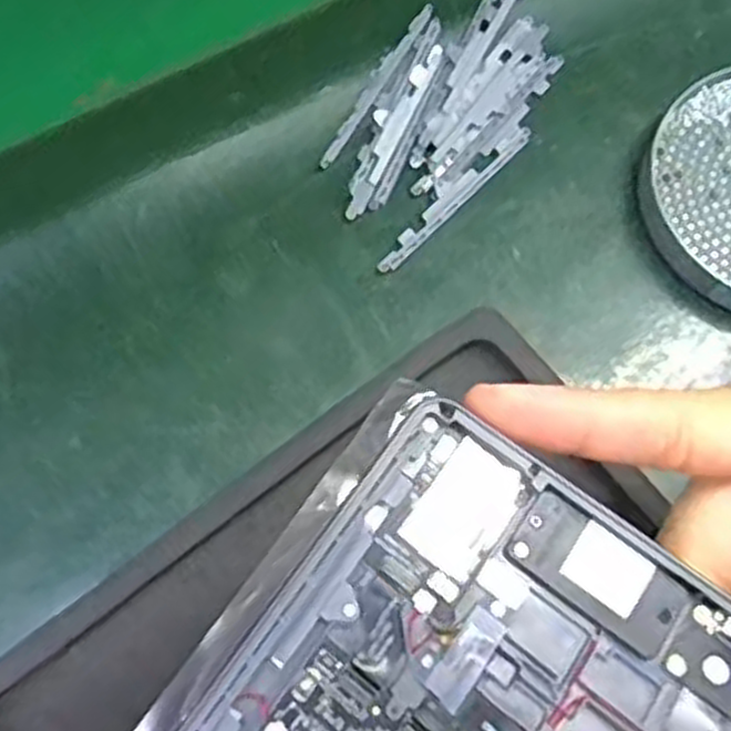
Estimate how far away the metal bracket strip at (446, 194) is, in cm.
38.1
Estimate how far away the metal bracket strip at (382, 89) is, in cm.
39.7
